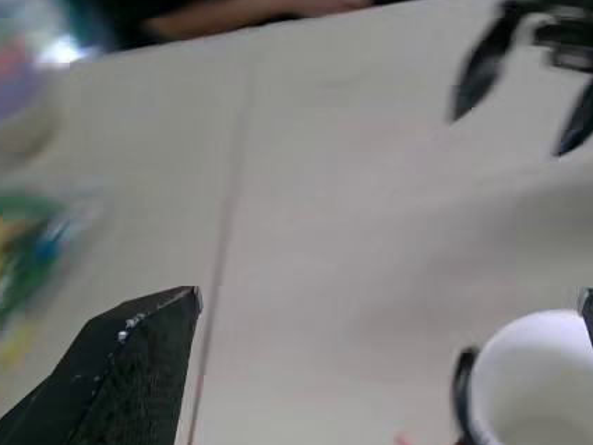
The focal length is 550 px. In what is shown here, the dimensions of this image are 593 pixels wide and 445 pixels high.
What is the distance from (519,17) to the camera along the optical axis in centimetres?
31.1

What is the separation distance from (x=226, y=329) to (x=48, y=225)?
0.18 metres

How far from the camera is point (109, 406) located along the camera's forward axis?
6.6 centimetres

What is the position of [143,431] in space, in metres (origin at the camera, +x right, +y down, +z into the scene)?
(-0.021, 0.029, 0.075)

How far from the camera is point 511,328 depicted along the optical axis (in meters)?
0.21

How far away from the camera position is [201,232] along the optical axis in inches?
17.44

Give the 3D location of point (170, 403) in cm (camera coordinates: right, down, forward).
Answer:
(-2.0, 2.9, 8.6)

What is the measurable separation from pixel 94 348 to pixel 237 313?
312mm

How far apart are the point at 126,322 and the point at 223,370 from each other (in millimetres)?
286

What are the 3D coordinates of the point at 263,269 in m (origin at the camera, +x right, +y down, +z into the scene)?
(-0.024, 0.035, 0.402)

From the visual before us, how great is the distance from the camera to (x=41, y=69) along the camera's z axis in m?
0.56

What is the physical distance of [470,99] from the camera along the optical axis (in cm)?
32.6

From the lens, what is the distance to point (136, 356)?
2.91 inches

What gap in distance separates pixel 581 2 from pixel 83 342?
0.31 m

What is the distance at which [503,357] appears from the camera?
219 mm

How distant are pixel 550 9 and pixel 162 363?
0.30 m

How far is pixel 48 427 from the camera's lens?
6.0 centimetres
